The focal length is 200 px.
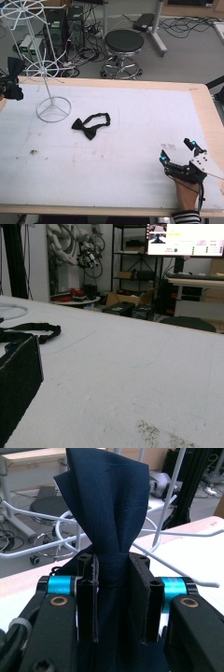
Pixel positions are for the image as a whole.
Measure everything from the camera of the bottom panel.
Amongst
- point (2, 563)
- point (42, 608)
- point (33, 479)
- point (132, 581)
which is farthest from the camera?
point (33, 479)

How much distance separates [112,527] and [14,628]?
63 mm

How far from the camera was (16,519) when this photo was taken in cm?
167.8

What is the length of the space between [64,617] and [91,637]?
0.026 metres

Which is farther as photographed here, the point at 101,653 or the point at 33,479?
the point at 33,479

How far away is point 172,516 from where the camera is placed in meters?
1.595

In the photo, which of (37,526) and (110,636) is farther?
(37,526)

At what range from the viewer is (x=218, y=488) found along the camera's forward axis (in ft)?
10.375

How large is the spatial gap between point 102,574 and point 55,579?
0.080ft

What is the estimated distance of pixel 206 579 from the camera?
0.480 meters

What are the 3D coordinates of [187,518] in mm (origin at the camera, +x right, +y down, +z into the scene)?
(562, -314, 1586)

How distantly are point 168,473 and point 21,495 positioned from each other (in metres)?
2.149

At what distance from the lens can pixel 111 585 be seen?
101 millimetres

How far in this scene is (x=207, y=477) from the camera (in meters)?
3.378

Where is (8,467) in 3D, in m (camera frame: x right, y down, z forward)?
(-0.777, -0.694, 1.436)

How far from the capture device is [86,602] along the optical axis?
79 millimetres

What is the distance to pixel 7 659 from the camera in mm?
51
